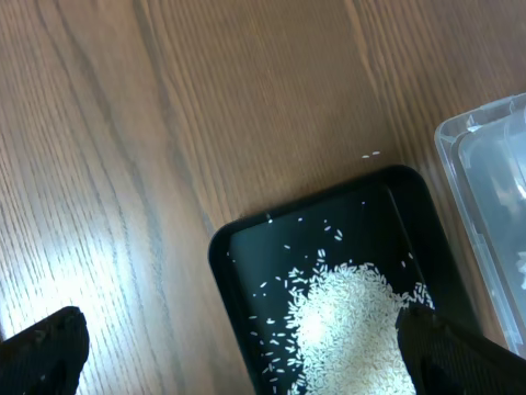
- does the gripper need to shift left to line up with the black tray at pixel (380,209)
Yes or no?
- no
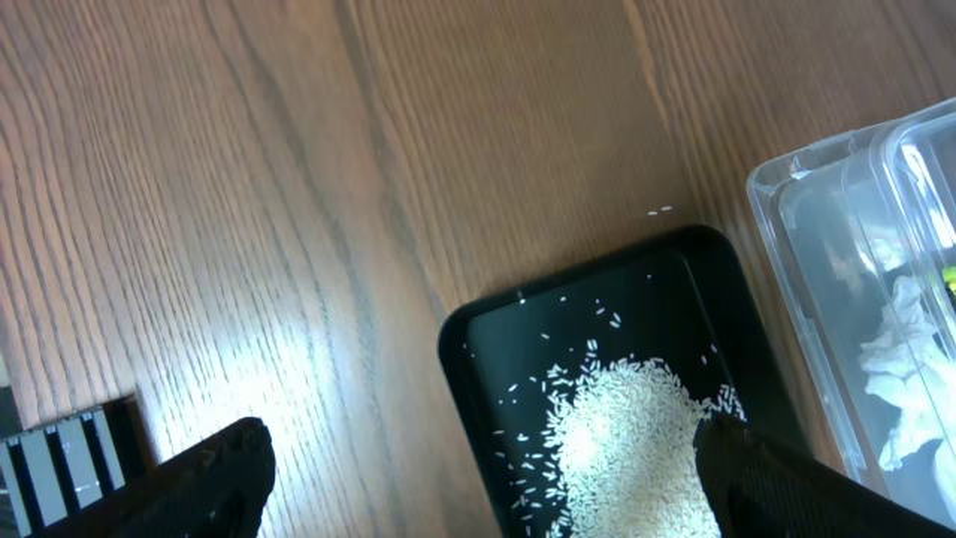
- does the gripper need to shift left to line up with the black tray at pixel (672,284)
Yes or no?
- no
